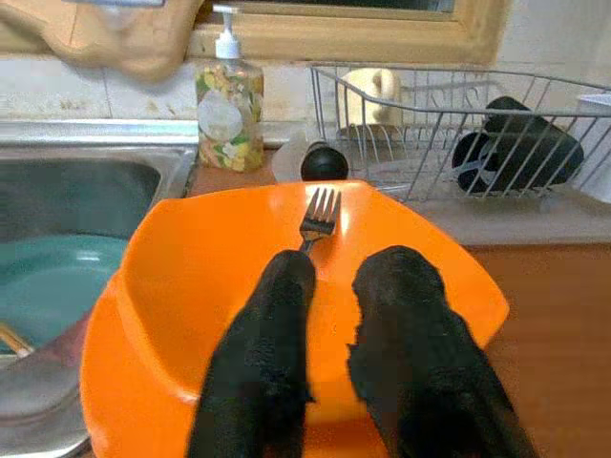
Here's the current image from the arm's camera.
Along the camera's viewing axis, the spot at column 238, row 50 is 17 inches out.
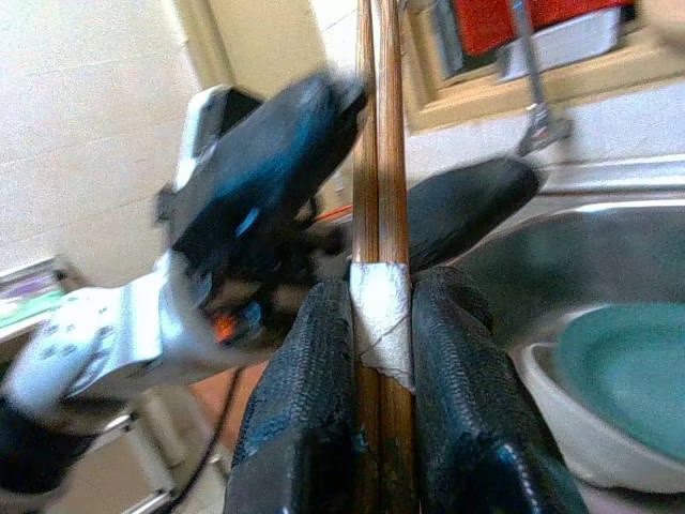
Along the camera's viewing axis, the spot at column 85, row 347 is 8 inches out.
